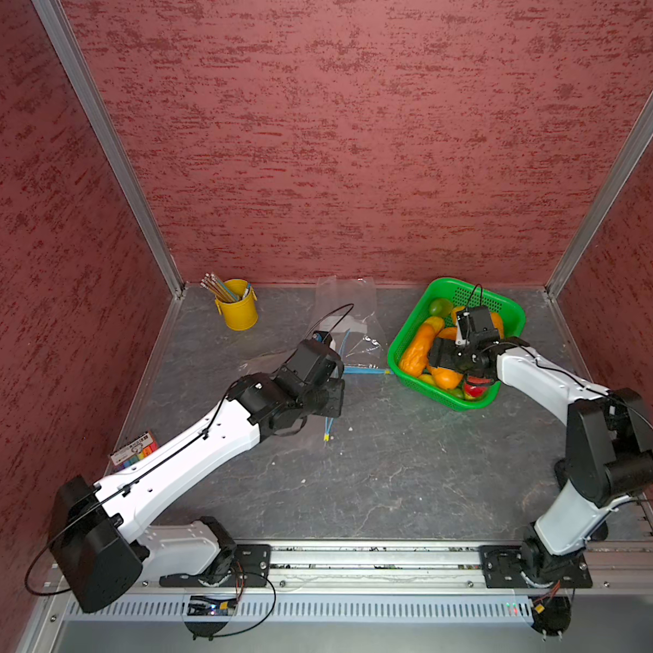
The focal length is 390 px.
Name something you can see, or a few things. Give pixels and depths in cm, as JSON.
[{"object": "sticks in yellow cup", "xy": [209, 281], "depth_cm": 99.8}]
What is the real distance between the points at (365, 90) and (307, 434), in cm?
76.4
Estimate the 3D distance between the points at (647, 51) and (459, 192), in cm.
43.1
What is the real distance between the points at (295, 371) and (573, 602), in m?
0.672
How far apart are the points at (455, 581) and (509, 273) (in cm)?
85.3
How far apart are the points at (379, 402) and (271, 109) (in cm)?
71.3
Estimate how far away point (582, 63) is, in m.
0.787
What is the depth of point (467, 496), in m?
0.847
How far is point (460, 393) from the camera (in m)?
0.941
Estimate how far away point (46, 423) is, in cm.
73.4
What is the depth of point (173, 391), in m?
1.004
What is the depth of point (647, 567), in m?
0.769
